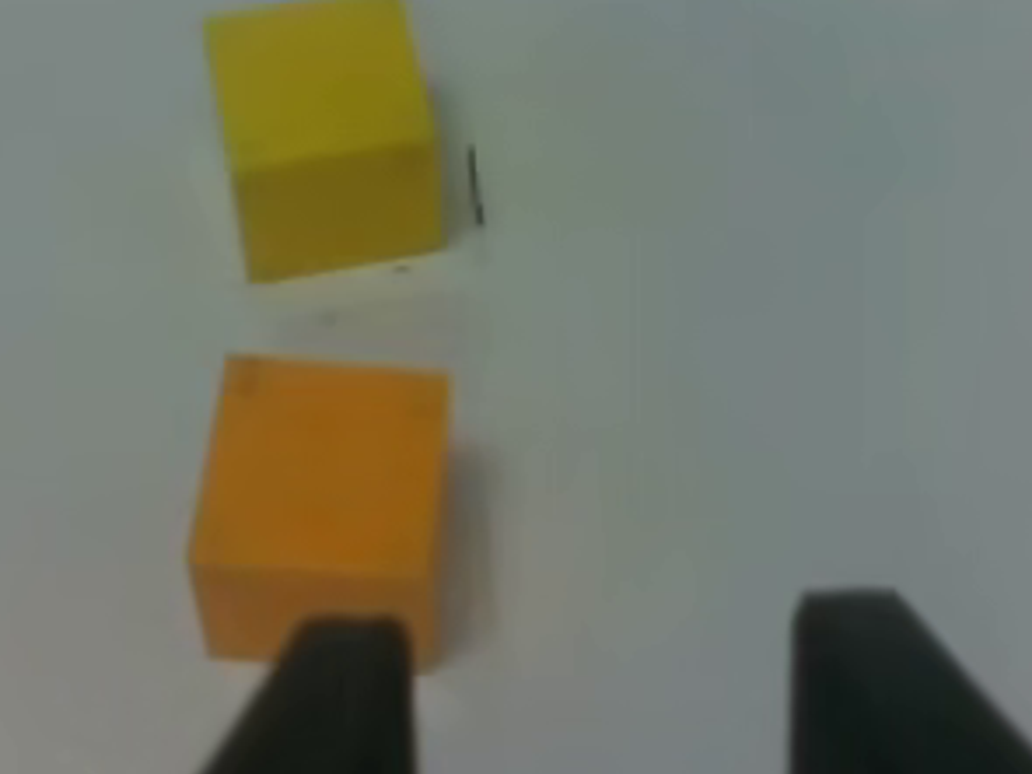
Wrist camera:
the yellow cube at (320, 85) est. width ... 4.0 centimeters.
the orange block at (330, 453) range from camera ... 36.8 centimeters.
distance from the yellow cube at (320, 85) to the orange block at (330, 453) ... 8.1 centimeters.
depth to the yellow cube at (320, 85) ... 41.6 centimeters.
